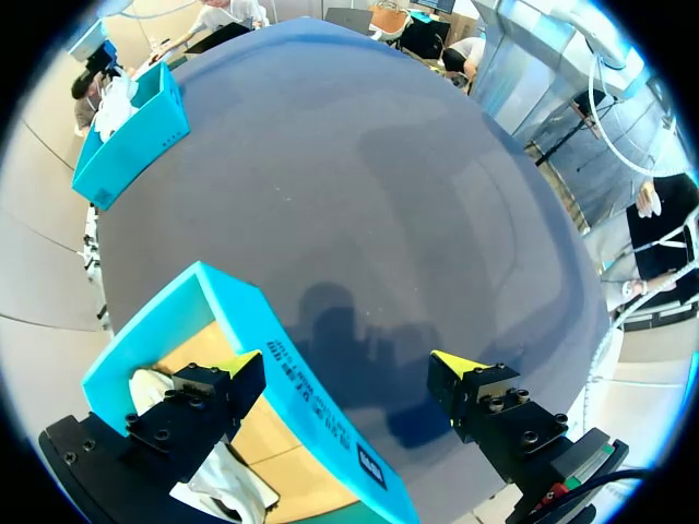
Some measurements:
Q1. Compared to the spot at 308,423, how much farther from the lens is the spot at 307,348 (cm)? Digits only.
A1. 12.8

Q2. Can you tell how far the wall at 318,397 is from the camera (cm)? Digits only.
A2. 22.0

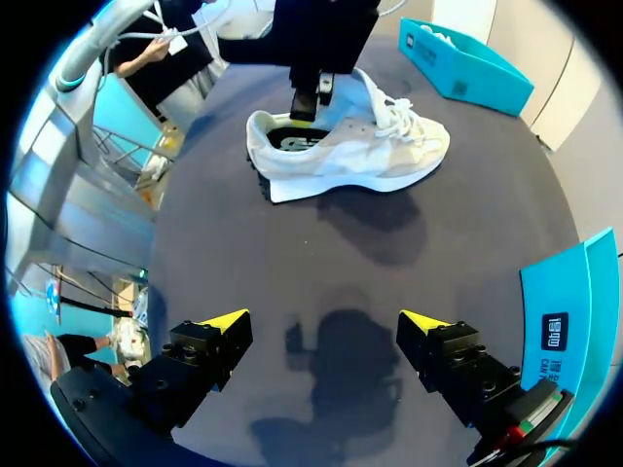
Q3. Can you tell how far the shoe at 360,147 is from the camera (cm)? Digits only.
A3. 21.0

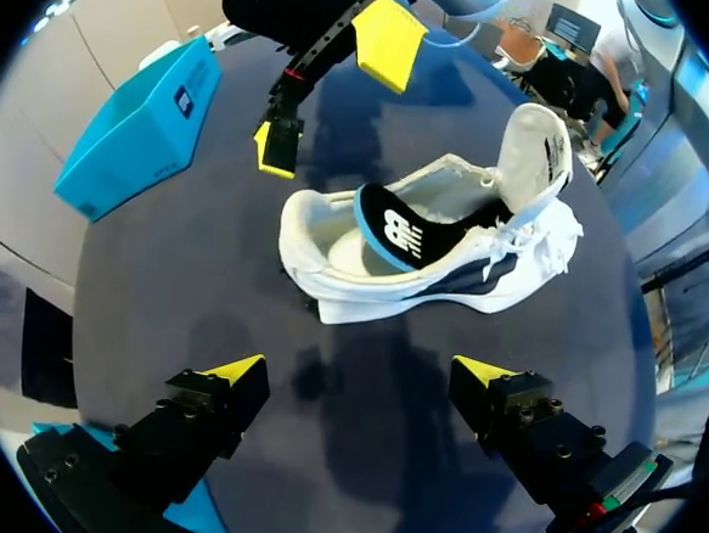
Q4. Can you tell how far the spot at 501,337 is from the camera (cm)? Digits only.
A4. 21.3

